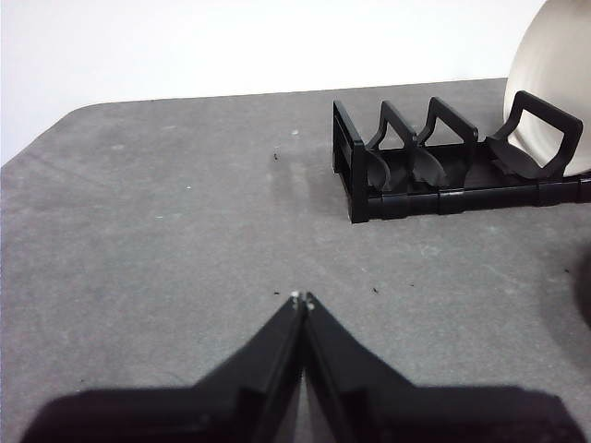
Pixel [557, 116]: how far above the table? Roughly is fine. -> 3 in
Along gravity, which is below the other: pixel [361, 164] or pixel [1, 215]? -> pixel [1, 215]
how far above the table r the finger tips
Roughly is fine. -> 5 in
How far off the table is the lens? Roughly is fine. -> 8 in
